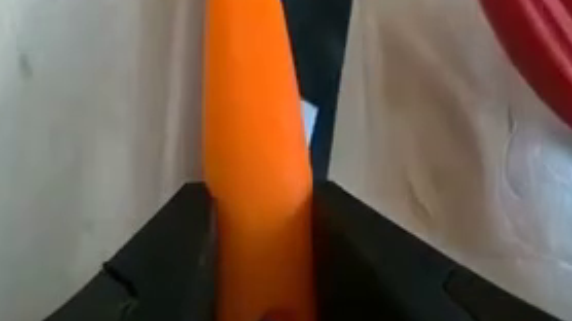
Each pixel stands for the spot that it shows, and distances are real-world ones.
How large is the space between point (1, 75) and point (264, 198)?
59mm

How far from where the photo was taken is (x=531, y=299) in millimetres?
148

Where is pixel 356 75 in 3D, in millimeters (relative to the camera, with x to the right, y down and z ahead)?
(15, -19, 152)

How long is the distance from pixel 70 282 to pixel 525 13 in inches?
3.74

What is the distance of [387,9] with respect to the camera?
0.16 m

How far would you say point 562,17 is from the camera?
13.0cm

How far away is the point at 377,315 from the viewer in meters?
0.08

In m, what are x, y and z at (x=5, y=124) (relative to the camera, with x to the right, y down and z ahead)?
(-0.051, -0.006, 0.118)

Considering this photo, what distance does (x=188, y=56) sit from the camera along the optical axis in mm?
138

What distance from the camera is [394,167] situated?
0.15m

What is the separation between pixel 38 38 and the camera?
126mm

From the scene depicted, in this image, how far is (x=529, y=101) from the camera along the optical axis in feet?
0.56

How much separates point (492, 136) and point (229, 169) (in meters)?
0.08

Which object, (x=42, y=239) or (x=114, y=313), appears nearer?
(x=114, y=313)

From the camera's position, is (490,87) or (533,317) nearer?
(533,317)

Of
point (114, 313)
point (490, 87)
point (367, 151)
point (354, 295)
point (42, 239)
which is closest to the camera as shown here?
point (114, 313)

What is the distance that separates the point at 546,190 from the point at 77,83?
4.22 inches

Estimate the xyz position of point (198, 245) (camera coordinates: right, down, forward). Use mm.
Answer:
(-11, 10, 82)

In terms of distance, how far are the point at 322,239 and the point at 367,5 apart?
3.22 inches

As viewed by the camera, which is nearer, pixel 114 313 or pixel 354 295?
pixel 114 313

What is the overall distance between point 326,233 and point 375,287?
0.02 meters

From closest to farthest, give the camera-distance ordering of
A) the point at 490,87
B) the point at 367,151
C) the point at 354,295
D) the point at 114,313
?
the point at 114,313 → the point at 354,295 → the point at 367,151 → the point at 490,87

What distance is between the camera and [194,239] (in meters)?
0.08
